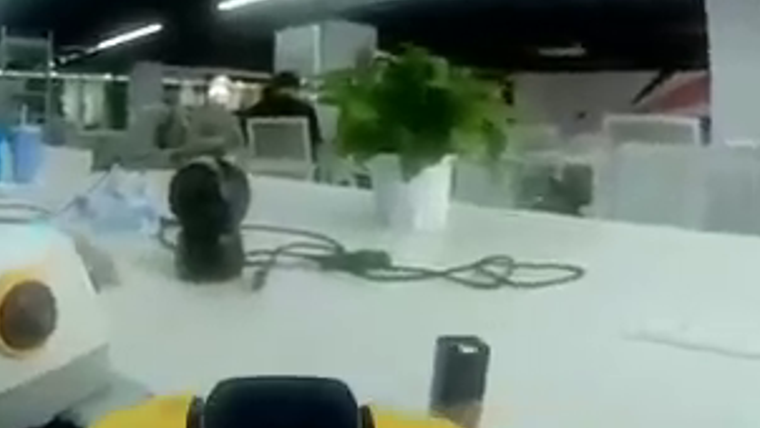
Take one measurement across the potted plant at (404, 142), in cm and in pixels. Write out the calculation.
True size ~ 27.4 cm
Endpoints: (351, 158), (503, 114)
Size in the image = sqrt((503 - 351)**2 + (158 - 114)**2) = 158 px
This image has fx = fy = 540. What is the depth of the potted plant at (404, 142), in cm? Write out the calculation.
Depth = focal length * true size / size in the image = 540 * 27.4 / 158 = 93.6 cm
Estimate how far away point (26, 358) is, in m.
0.152
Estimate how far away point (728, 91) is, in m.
3.532
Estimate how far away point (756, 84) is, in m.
3.366
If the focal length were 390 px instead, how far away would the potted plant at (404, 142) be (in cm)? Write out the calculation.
Depth = focal length * true size / size in the image = 390 * 27.4 / 158 = 67.6 cm
